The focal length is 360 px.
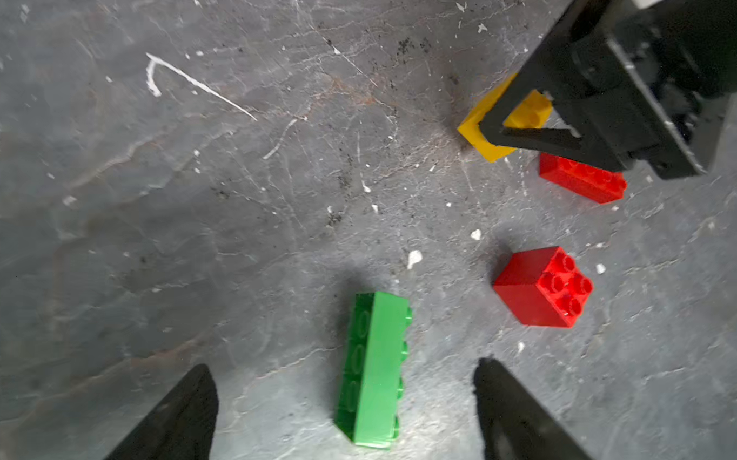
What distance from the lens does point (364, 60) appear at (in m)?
0.245

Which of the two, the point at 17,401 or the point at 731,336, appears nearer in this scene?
the point at 17,401

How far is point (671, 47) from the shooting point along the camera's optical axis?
13.6 centimetres

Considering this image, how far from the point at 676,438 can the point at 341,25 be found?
1.188 ft

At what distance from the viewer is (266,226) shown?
0.662ft

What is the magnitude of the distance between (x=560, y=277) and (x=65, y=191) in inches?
10.45

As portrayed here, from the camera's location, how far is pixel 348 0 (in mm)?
249

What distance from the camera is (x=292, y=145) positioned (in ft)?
0.705

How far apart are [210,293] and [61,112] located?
0.383 feet

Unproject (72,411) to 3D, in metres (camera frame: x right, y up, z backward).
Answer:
(-0.128, -0.073, -0.158)

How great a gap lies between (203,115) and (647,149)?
21.7cm

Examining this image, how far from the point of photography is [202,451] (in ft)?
0.308

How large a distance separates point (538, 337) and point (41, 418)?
272 mm

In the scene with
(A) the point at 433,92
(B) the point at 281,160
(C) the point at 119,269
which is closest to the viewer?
(C) the point at 119,269

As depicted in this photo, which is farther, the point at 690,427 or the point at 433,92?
the point at 690,427

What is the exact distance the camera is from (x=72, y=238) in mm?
166

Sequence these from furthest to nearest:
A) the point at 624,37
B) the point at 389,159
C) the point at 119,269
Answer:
the point at 389,159, the point at 119,269, the point at 624,37

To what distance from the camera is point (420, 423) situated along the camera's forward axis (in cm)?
21.8

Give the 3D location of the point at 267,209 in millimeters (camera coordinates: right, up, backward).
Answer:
(-58, 12, -203)

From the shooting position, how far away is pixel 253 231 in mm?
198

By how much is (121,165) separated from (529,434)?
0.200m

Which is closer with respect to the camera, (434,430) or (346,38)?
(434,430)

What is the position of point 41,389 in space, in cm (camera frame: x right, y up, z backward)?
(-14.0, -6.3, -15.5)
